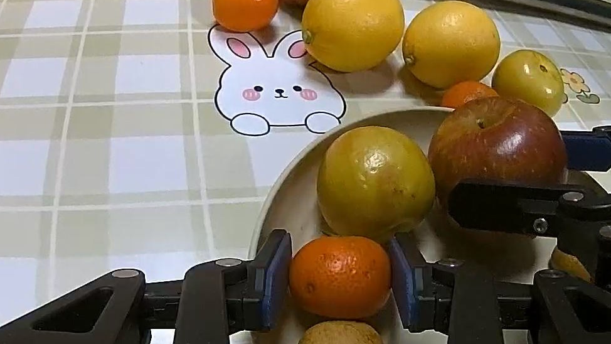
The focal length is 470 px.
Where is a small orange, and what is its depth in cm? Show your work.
Location: (340, 277)
Endpoints: (340, 236), (340, 319)
Span in the image = 319 - 236 = 83 px
Actual span: about 2.5 cm
Distance from the camera = focal length * actual span / span in the image = 470 * 2.5 / 83 = 14.2 cm
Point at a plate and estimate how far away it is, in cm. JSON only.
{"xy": [510, 257], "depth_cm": 20.2}
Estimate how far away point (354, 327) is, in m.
0.128
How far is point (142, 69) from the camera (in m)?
0.238
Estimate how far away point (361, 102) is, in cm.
26.4
